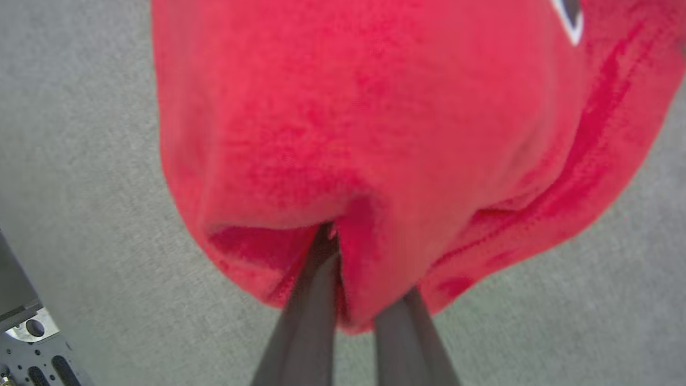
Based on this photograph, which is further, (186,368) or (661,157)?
(186,368)

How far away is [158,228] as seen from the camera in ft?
0.398

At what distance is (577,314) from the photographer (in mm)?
113

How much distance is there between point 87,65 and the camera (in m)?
0.100

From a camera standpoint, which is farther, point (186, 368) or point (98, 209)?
point (186, 368)

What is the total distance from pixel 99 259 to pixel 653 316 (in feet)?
0.807

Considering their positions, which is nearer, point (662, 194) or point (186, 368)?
point (662, 194)

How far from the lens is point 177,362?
0.132 m

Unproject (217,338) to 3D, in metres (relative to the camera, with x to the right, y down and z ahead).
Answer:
(-0.058, 0.067, 0.130)

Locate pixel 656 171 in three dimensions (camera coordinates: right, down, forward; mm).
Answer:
(129, -9, 106)

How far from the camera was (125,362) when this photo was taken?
141 mm

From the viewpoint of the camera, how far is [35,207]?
0.112 metres

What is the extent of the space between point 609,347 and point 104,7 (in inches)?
9.75

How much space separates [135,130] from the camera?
112 millimetres

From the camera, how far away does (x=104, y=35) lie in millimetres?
98

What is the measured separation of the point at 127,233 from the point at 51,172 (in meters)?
0.037

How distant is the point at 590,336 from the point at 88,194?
0.218 m

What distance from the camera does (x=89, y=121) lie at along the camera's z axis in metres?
0.104

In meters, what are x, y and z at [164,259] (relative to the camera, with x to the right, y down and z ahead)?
(-0.077, 0.029, 0.121)

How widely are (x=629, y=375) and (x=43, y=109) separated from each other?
27.8 centimetres

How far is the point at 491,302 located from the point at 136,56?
16.9cm
